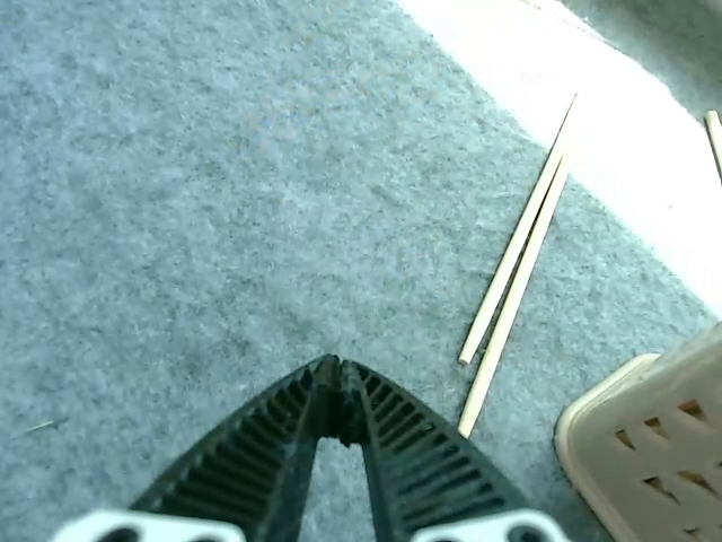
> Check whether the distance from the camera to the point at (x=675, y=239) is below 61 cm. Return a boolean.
True
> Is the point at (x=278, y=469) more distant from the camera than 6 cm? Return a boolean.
True
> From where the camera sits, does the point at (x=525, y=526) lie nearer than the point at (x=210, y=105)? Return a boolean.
True
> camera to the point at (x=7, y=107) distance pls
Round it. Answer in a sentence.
Measured from the camera, the point at (x=7, y=107) is 21 cm away.
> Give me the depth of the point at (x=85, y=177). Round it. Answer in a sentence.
The distance between the lens and the point at (x=85, y=177) is 20 cm.
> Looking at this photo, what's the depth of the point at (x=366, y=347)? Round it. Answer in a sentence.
The camera sees the point at (x=366, y=347) at a depth of 19 cm.
